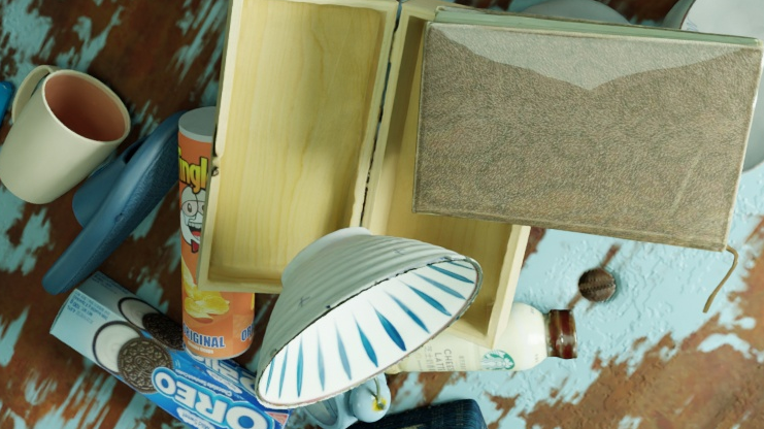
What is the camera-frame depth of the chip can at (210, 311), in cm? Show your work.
Edge pixels: (210, 107), (220, 358)
True span parallel to the image plane ≈ 21.2 cm
Span in pixels = sqrt((220 - 210)^2 + (358 - 107)^2) = 251 px
Focal length ≈ 950 px
Depth = focal length * true span / span in pixels = 950 * 21.2 / 251 = 80.2 cm
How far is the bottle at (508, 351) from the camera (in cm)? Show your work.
Edge pixels: (403, 359), (577, 354)
True span parallel to the image plane ≈ 14.4 cm
Span in pixels = sqrt((577 - 403)^2 + (359 - 354)^2) = 174 px
Depth = focal length * true span / span in pixels = 950 * 14.4 / 174 = 78.6 cm
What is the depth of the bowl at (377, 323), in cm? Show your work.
Edge pixels: (259, 401), (472, 258)
True span parallel to the image plane ≈ 18.0 cm
Span in pixels = sqrt((472 - 259)^2 + (401 - 258)^2) = 257 px
Depth = focal length * true span / span in pixels = 950 * 18.0 / 257 = 66.5 cm
